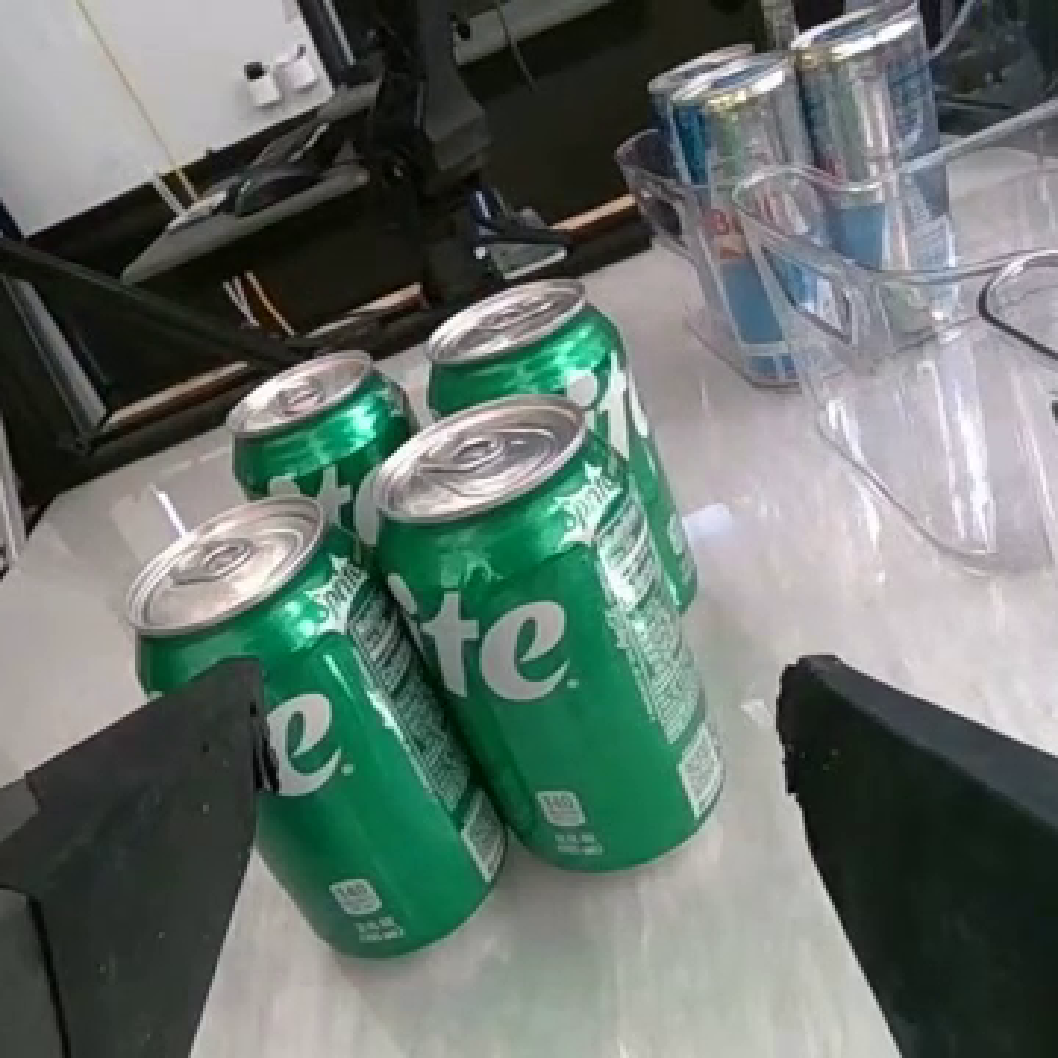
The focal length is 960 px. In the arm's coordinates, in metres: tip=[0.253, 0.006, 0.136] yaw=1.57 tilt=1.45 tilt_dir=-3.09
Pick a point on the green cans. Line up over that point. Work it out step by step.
Green cans: at (454, 636)
Going straight down, the gripper lands: below the image
Error right in the image: about -0.028 m
Error up in the image: about 0.096 m
Image right, in the arm's axes = (cos(yaw), sin(yaw)) = (cos(1.57), sin(1.57)) = (0.001, 1.000)
Image up, in the arm's axes = (-sin(yaw), cos(yaw)) = (-1.000, 0.001)
Move = error right * image right + error up * image up = -0.028 * (0.001, 1.000) + 0.096 * (-1.000, 0.001) = (-0.096, -0.028) m
Target = tip + move = (0.253, 0.006) + (-0.096, -0.028) = (0.157, -0.022) m
Length of the move = sqrt((-0.096)^2 + (-0.028)^2) = 0.100 m
Lined up before the move (within 0.02 m)? 0.100 >= 0.02, so no
